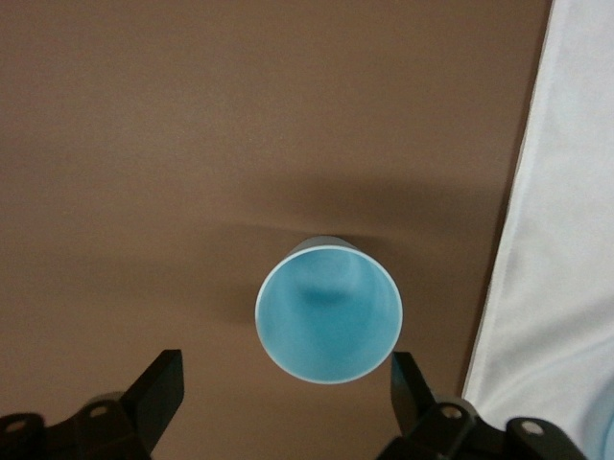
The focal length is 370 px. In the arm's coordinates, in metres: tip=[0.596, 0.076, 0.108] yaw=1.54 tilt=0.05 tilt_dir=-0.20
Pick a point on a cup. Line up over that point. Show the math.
Cup: at (328, 312)
Spot straight below the gripper: (296, 301)
Gap right in the image ~ 0.022 m
Gap up in the image ~ -0.009 m
Image right, in the arm's axes = (cos(yaw), sin(yaw)) = (cos(1.54), sin(1.54)) = (0.031, 1.000)
Image up, in the arm's axes = (-sin(yaw), cos(yaw)) = (-1.000, 0.031)
Move = gap right * image right + gap up * image up = 0.022 * (0.031, 1.000) + (-0.009) * (-1.000, 0.031) = (0.010, 0.022) m
Target = tip + move = (0.596, 0.076) + (0.010, 0.022) = (0.606, 0.098) m
Distance to move = sqrt(0.010**2 + 0.022**2) = 0.024 m
Already lined up (within 0.02 m)? 0.024 >= 0.02, so no
